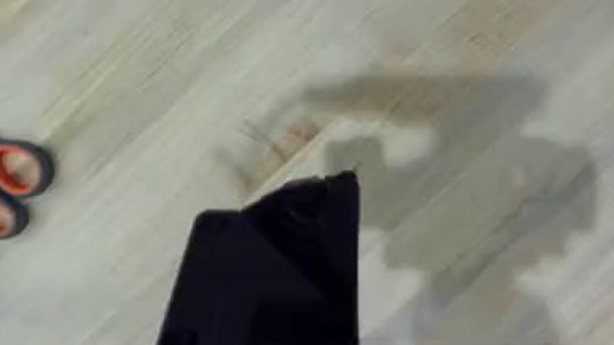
the spot at pixel (521, 31) range from camera: 16 inches
direct distance the spot at pixel (302, 138)–the spot at pixel (474, 119): 5 inches
sensor-to-spot at pixel (497, 222) distance: 17 inches
camera range to the spot at pixel (15, 268): 19 inches
the spot at pixel (474, 119) distance to camera: 17 inches
